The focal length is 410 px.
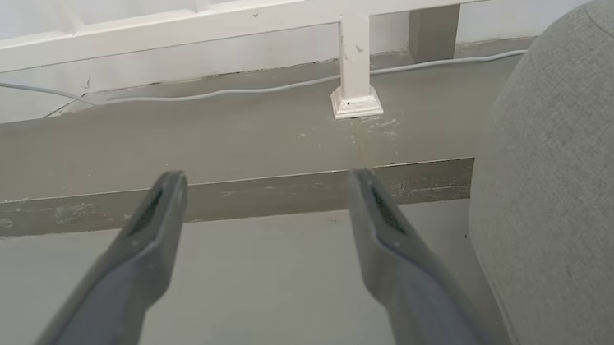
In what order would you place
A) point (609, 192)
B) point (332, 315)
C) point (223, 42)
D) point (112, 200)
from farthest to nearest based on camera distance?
point (223, 42)
point (112, 200)
point (332, 315)
point (609, 192)

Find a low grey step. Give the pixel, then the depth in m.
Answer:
(136, 160), 0.591 m

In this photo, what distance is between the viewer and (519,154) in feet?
0.97

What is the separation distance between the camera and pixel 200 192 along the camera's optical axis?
1.785 feet

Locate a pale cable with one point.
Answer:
(260,90)

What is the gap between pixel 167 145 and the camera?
0.61m

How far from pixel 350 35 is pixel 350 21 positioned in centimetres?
1.9

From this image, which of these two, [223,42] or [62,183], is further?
[223,42]

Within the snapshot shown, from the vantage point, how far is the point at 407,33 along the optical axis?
0.81m

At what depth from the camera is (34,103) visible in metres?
0.75

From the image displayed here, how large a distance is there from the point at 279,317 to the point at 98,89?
2.088 feet

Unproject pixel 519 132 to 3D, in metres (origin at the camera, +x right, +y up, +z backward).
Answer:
(0.144, 0.028, -0.296)

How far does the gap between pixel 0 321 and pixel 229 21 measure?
0.50m

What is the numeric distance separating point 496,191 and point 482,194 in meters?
0.03

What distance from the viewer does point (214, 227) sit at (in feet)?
1.87

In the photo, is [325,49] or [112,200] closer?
[112,200]

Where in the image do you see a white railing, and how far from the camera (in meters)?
(218, 20), 0.522 meters

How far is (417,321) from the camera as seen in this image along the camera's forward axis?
0.07 metres

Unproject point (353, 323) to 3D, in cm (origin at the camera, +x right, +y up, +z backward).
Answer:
(4.9, -16.2, -45.4)

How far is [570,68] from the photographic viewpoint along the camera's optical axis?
254 mm
